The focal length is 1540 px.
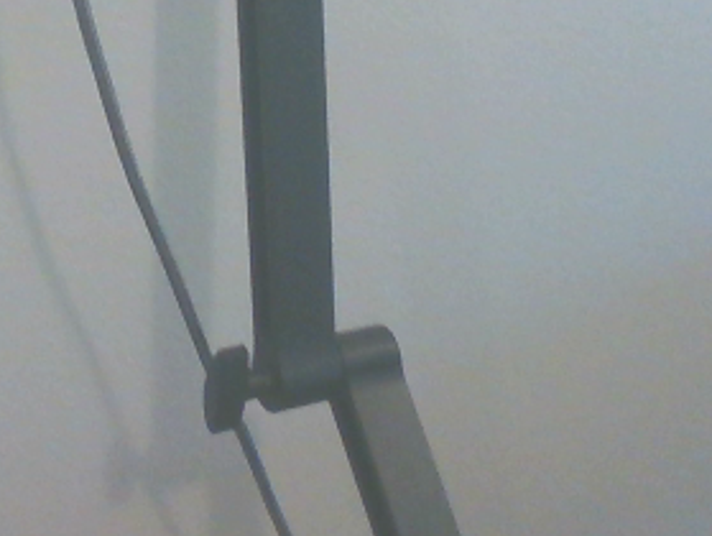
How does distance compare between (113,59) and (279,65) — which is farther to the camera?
(113,59)

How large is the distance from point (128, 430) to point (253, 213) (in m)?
0.228

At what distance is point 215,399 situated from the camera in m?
0.573

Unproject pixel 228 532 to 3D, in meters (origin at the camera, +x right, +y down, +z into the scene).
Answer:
(-0.068, 0.141, 0.818)

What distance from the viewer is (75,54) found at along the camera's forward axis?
2.160 feet

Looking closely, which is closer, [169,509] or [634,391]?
[169,509]

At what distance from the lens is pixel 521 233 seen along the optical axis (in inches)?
32.58

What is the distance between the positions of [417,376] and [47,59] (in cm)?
28.9

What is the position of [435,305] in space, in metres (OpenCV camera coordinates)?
(0.041, 0.020, 0.820)

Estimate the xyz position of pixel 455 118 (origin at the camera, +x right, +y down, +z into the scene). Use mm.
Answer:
(49, -74, 773)

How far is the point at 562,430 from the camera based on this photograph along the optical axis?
2.984ft

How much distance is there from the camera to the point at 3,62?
0.643 meters

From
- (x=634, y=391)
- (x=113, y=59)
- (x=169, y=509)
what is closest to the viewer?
(x=113, y=59)

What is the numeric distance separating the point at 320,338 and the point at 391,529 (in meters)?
0.075

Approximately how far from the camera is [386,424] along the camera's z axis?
22.99 inches

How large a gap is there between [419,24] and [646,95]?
15.5 centimetres

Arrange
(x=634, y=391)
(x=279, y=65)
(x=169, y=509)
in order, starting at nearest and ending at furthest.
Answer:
(x=279, y=65) → (x=169, y=509) → (x=634, y=391)

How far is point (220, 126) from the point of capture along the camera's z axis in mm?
708

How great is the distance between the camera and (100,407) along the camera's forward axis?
74.1 cm

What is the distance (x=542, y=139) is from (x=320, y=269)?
0.269 meters

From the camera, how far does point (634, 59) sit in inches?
32.08

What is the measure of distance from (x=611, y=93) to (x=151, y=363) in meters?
0.278
